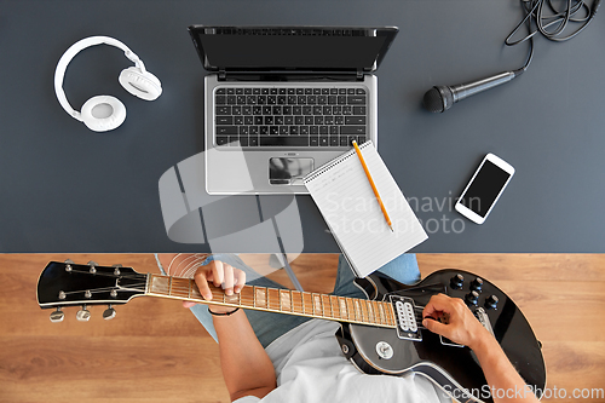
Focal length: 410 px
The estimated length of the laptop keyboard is 11.0 inches.
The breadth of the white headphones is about 6.4 inches.
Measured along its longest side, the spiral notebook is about 8.3 inches.
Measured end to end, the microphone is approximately 7.5 inches.
